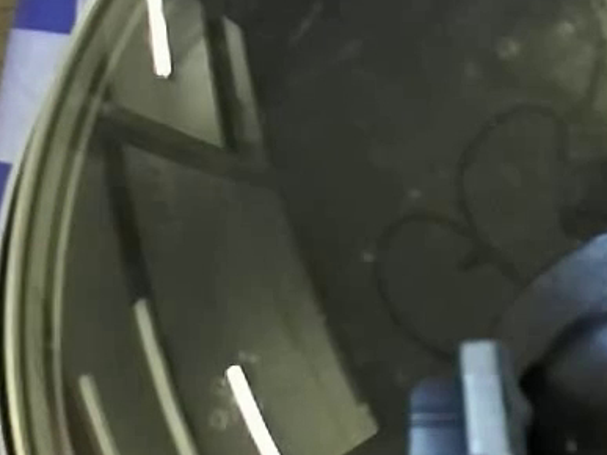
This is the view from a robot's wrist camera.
Measure the straight-line distance from the lid at pixel [452, 195] to point [140, 76]. Measure in millimetres. Return JSON.
Answer: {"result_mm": 63}
i need the depth for point [170, 438]
Measure in millimetres. Return JSON.
Answer: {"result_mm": 226}
Estimate the camera's range to the lid at pixel [452, 195]. Measure in millimetres. Return JSON.
Answer: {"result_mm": 205}
Measure the straight-line distance from point [344, 371] to point [66, 98]. Measure in millimetres. Return JSON.
Answer: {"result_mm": 73}
Is point [344, 371] out past 400 mm from the camera? Return JSON.
Answer: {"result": false}
I'd like to know the distance between point [466, 107] and point [389, 33]. Measure in millimetres. Return JSON.
Answer: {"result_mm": 19}
Based on this photo, what's the distance between point [170, 438] and point [333, 236] (millimetres)? Return JSON.
Answer: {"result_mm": 51}
